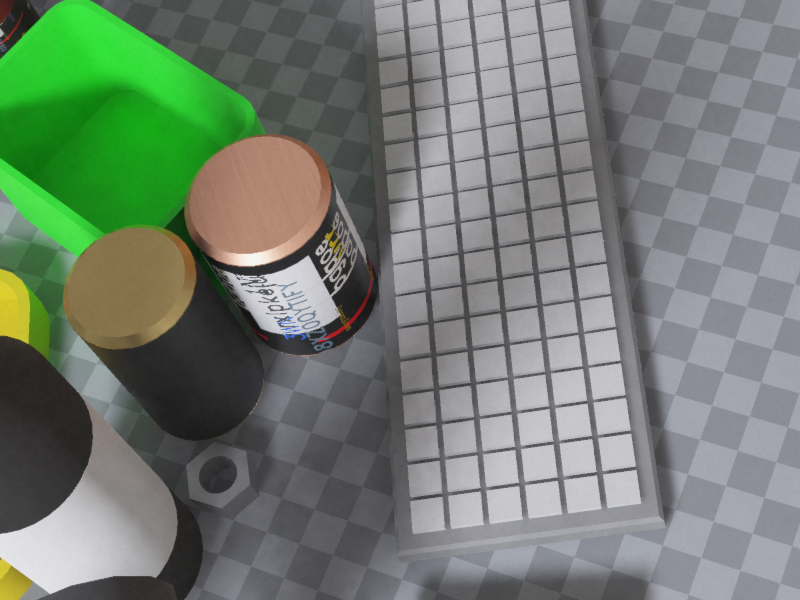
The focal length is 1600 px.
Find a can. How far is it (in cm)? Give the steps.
Position in the image: (282, 243)
Edge pixels: (218, 278), (348, 213)
Size in the image = √((348 - 218)² + (278 - 213)²) = 145 px
True size ≈ 7.1 cm
Depth = focal length × true size / size in the image = 1600 × 7.1 / 145 = 78.3 cm
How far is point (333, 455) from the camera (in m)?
0.823
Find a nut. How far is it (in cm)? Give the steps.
Position in the image: (211, 466)
Edge pixels: (195, 503), (250, 457)
Size in the image = √((250 - 195)² + (503 - 457)²) = 72 px
True size ≈ 3.6 cm
Depth = focal length × true size / size in the image = 1600 × 3.6 / 72 = 80.0 cm
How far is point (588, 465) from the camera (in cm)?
77.4
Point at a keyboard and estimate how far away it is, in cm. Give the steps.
Position in the image: (501, 281)
Edge pixels: (379, 281), (623, 249)
Size in the image = √((623 - 379)² + (281 - 249)²) = 246 px
True size ≈ 13.0 cm
Depth = focal length × true size / size in the image = 1600 × 13.0 / 246 = 84.6 cm
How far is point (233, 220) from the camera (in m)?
0.769
